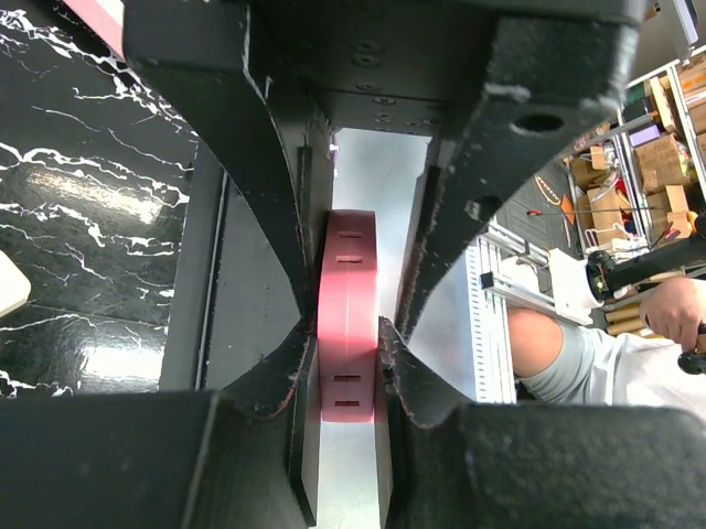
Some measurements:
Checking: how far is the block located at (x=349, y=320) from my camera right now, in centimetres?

11.8 centimetres

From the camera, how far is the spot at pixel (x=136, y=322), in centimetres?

39.6 centimetres

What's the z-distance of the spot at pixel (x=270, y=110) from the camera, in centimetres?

7.8 centimetres

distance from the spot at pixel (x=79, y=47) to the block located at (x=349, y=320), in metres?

0.471 metres

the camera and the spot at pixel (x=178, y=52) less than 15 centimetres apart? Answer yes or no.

yes

